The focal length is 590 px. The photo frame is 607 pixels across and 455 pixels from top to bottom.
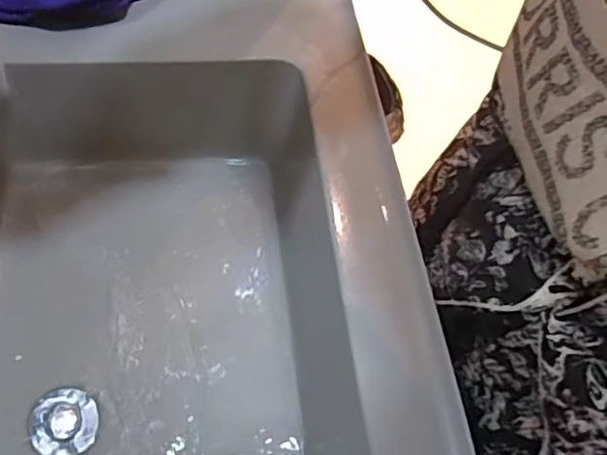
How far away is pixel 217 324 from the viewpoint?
1.818 ft

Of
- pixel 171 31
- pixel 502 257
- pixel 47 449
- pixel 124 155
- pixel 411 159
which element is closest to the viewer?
pixel 502 257

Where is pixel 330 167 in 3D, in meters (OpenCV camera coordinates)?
(0.021, -0.051, 0.511)

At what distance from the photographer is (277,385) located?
540 mm

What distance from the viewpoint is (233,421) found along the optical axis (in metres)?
0.508

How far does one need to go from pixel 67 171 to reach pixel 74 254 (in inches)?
4.10

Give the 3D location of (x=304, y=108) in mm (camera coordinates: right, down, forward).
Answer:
(-1, -118, 592)

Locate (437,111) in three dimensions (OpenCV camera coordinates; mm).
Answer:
(244, -219, 1162)

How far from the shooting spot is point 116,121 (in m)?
0.596

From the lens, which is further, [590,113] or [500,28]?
[500,28]

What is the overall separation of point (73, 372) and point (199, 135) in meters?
0.275

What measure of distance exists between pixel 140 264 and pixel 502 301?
0.341 metres

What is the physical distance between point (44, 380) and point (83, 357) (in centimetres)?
3.9

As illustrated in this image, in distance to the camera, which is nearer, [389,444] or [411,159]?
[389,444]

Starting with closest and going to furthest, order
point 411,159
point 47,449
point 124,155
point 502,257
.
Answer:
point 502,257 < point 47,449 < point 124,155 < point 411,159

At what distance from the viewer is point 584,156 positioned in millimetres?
268

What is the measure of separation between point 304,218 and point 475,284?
250 millimetres

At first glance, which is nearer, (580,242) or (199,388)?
(580,242)

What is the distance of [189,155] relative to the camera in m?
0.636

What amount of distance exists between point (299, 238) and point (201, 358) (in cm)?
16.5

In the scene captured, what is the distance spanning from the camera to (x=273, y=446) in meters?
0.508

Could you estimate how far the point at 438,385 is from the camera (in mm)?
434

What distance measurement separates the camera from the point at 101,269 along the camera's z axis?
56.7 centimetres
